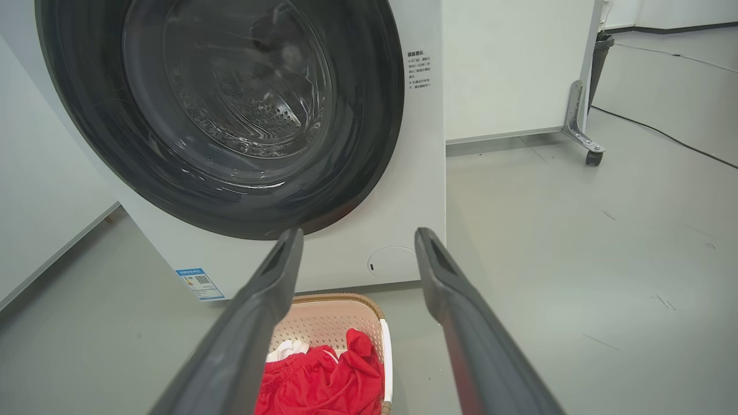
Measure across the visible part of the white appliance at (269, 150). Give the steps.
Actual span ≈ 59.8 cm
Opposite edges: (83, 150), (444, 150)
Span in the image = 444 - 83 = 361 px
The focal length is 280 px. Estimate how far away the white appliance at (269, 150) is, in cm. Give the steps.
Depth = focal length * actual span / span in the image = 280 * 59.8 / 361 = 46.4 cm
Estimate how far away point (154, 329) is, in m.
0.71
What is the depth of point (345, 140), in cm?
42.7
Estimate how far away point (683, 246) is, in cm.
60.6
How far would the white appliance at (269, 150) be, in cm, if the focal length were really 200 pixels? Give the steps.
Depth = focal length * actual span / span in the image = 200 * 59.8 / 361 = 33.1 cm
